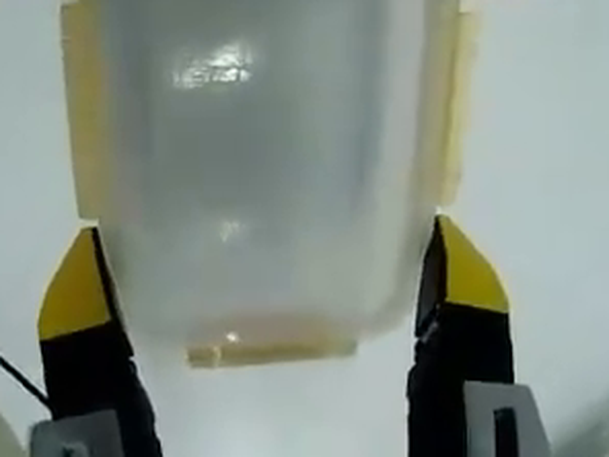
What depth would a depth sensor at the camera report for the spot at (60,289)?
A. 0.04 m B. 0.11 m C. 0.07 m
B. 0.11 m
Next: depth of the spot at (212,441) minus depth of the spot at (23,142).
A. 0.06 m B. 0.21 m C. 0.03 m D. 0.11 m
D. 0.11 m
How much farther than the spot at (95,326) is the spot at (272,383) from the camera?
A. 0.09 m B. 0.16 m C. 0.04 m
B. 0.16 m
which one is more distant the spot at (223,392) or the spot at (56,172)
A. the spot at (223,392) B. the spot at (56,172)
A. the spot at (223,392)
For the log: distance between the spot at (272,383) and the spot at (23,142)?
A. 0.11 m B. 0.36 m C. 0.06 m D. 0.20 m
D. 0.20 m
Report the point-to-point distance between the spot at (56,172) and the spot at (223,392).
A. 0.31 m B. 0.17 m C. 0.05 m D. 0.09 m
B. 0.17 m
